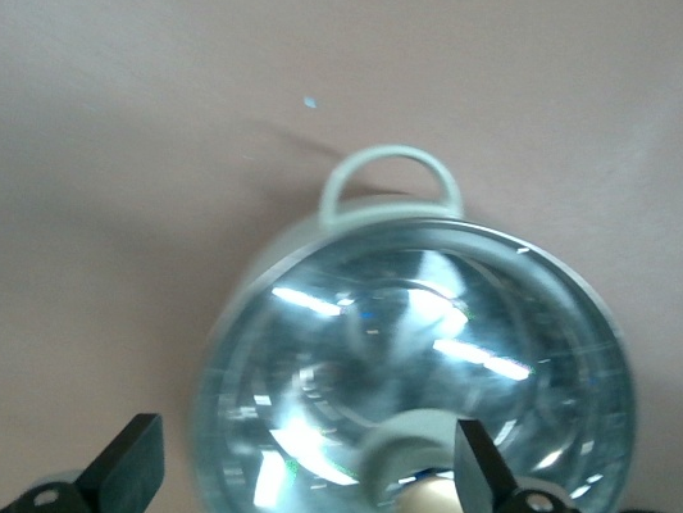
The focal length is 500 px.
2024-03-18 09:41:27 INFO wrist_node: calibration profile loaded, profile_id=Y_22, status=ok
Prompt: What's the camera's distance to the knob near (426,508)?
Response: 20.7 cm

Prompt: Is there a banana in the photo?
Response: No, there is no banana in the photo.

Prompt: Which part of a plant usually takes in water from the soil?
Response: The roots

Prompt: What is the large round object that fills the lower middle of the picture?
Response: It is a pot with a clear, shiny lid.

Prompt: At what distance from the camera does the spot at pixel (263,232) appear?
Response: 37.8 cm

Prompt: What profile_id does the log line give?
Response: Y_22

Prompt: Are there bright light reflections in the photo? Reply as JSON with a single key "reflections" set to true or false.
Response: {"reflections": true}

